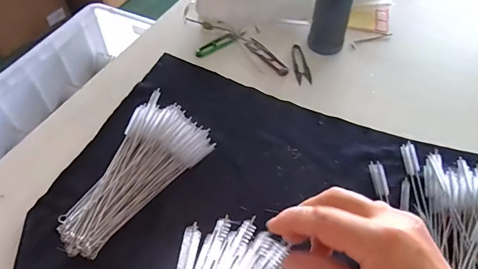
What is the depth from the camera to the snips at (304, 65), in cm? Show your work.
Opposite edges: (297, 44), (310, 84)
Physical size across the view: about 7.8 cm
Size in pixels = sqrt((310 - 297)^2 + (84 - 44)^2) = 42 px
Focal length: about 390 px
Depth = focal length * physical size / size in pixels = 390 * 7.8 / 42 = 72.4 cm
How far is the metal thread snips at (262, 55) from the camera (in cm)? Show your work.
Opposite edges: (243, 37), (287, 73)
Physical size across the view: about 10.9 cm
Size in pixels = sqrt((287 - 243)^2 + (73 - 37)^2) = 57 px
Depth = focal length * physical size / size in pixels = 390 * 10.9 / 57 = 74.6 cm
